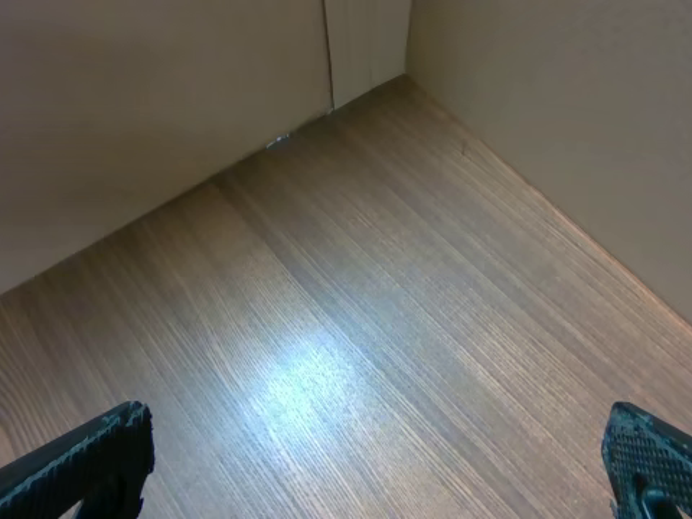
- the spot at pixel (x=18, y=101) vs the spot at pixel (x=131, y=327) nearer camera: the spot at pixel (x=18, y=101)
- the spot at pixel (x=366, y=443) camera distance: 40.3cm
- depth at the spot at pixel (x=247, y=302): 47.8cm
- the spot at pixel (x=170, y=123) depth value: 48.4cm
